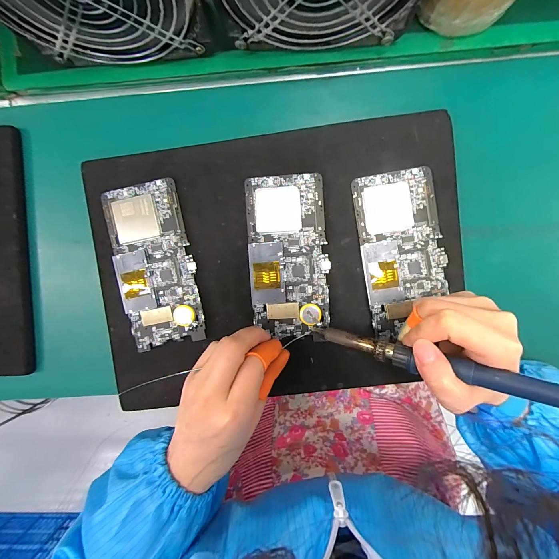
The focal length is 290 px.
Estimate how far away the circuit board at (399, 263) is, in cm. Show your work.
Edge pixels: (369, 176), (395, 339)
Actual span ~ 15.2 cm
Span in the image = sqrt((395 - 369)**2 + (339 - 176)**2) = 165 px
Distance from the camera = focal length * actual span / span in the image = 290 * 15.2 / 165 = 26.7 cm
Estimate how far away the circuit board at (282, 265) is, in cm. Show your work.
Edge pixels: (280, 175), (293, 337)
Actual span ~ 15.2 cm
Span in the image = sqrt((293 - 280)**2 + (337 - 175)**2) = 163 px
Distance from the camera = focal length * actual span / span in the image = 290 * 15.2 / 163 = 27.0 cm
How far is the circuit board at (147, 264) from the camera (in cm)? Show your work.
Edge pixels: (135, 185), (172, 340)
Actual span ~ 15.1 cm
Span in the image = sqrt((172 - 135)**2 + (340 - 185)**2) = 159 px
Distance from the camera = focal length * actual span / span in the image = 290 * 15.1 / 159 = 27.5 cm
